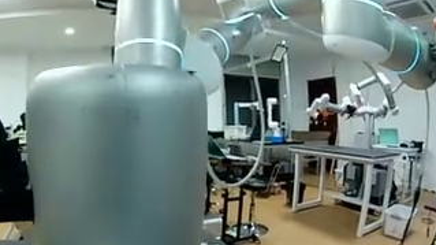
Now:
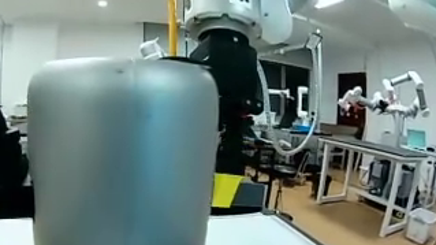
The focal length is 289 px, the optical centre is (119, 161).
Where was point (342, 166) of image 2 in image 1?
[317, 171]
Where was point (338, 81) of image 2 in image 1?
[308, 88]
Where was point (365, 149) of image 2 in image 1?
[335, 155]
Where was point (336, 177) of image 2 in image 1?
[311, 182]
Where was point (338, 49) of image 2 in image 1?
[305, 57]
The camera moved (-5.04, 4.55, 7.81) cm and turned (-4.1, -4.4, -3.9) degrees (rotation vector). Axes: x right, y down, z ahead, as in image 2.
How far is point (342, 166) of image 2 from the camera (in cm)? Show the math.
Match in image 1: (317, 171)
Lens distortion: too large to triangulate
Depth by eye: about 432.5 cm
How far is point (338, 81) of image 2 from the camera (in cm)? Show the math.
Match in image 1: (308, 88)
Lens distortion: too large to triangulate
Depth by eye: about 446.8 cm
